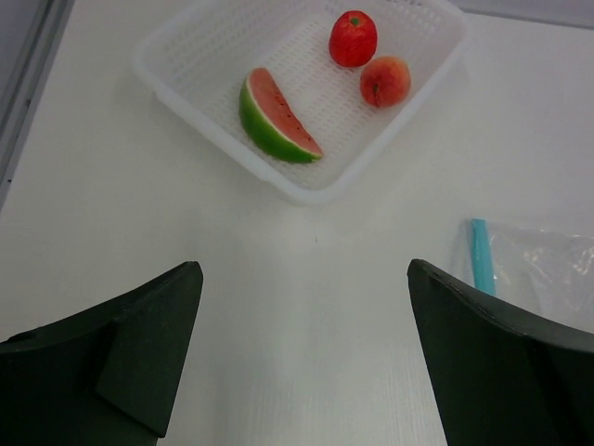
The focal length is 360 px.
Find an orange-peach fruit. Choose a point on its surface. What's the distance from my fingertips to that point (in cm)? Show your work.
Where the fingertips would meet: pixel (304, 270), depth ~ 14.9 cm
Orange-peach fruit: pixel (386, 74), depth ~ 44.3 cm
Ahead = object depth - fingertip depth = 44.3 - 14.9 = 29.4 cm
Right of the fingertips ~ 10.3 cm
Down from the fingertips ~ -20.1 cm
Straight-line distance = sqrt(ahead**2 + right**2 + down**2) = sqrt(29.4**2 + 10.3**2 + (-20.1)**2) = 37.1 cm
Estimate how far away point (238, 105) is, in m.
0.451
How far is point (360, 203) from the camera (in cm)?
44.8
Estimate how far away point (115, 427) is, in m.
0.084
